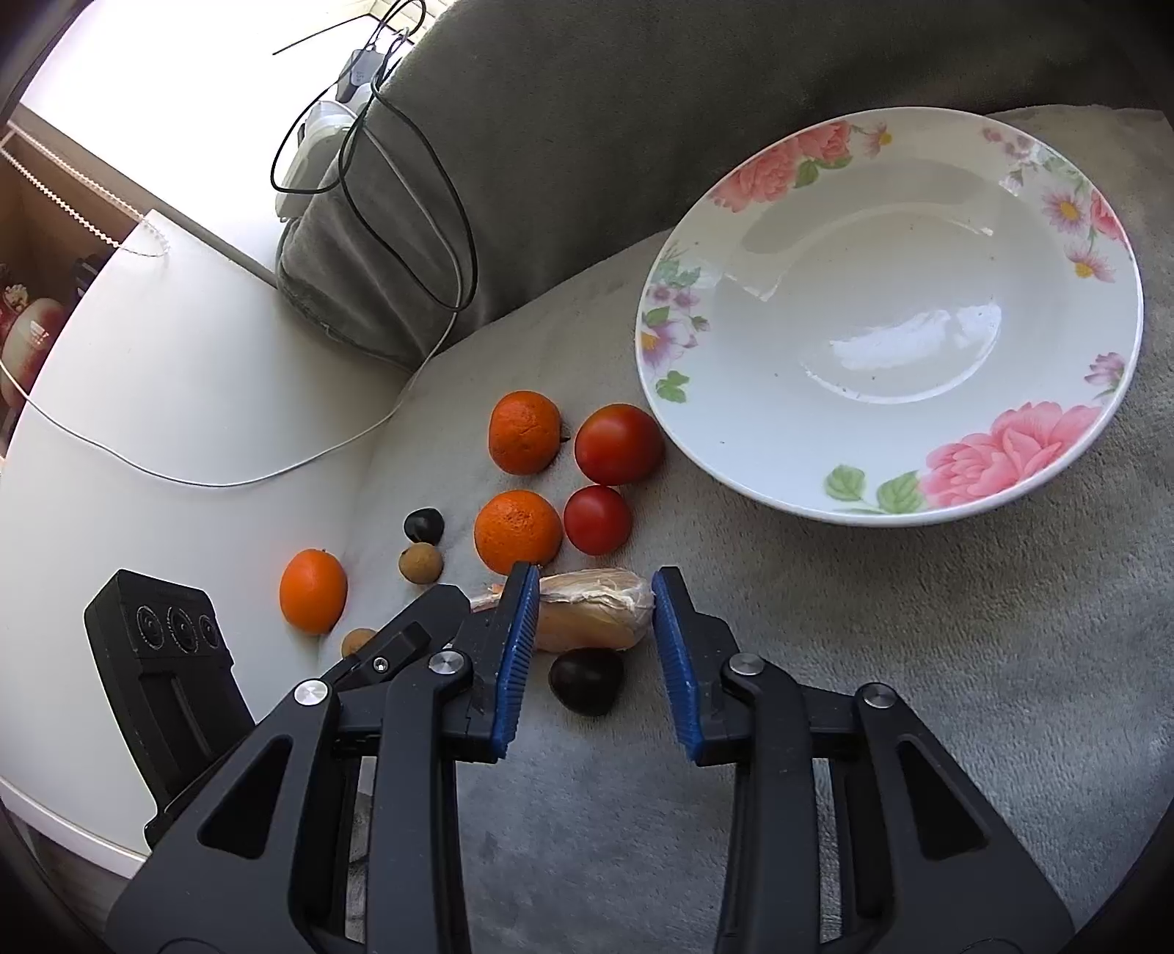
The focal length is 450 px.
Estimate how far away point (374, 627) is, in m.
0.27
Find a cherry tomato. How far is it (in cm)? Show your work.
Pixel: (617, 442)
Endpoints: (608, 405), (628, 482)
Span in the image = √((628 − 608)² + (482 − 405)²) = 80 px
True span ≈ 2.9 cm
Distance = focal length × true span / span in the image = 450 × 2.9 / 80 = 16.3 cm
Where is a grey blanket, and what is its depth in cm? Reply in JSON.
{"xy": [613, 809], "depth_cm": 11.1}
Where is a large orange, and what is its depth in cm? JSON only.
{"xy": [312, 594], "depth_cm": 31.5}
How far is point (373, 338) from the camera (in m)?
0.41
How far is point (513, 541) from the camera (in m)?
0.17
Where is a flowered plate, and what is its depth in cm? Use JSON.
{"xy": [894, 319], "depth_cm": 12.0}
